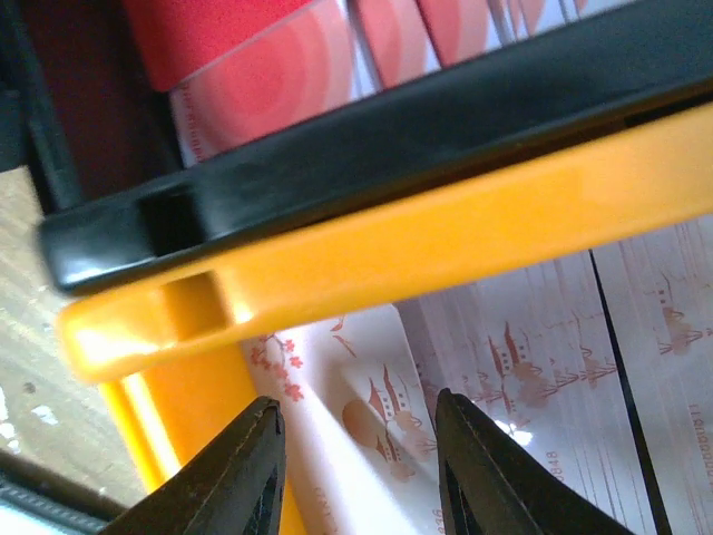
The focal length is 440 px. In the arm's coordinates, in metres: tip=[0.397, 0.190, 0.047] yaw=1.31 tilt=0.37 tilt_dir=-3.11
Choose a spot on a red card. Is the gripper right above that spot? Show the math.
Red card: at (182, 33)
Spot straight below the gripper: (371, 376)
Offset right in the picture ≈ -0.048 m
Offset up in the picture ≈ 0.093 m
Picture right, in the arm's axes = (cos(yaw), sin(yaw)) = (cos(1.31), sin(1.31)) = (0.258, 0.966)
Picture up, in the arm's axes = (-sin(yaw), cos(yaw)) = (-0.966, 0.258)
Move = offset right · picture right + offset up · picture up = -0.048 · (0.258, 0.966) + 0.093 · (-0.966, 0.258) = (-0.102, -0.022) m
Goal = tip + move = (0.397, 0.190) + (-0.102, -0.022) = (0.295, 0.168) m
Length of the move = √((-0.102)² + (-0.022)²) = 0.104 m
Lined up (within 0.02 m)? 0.104 ≥ 0.02, so no
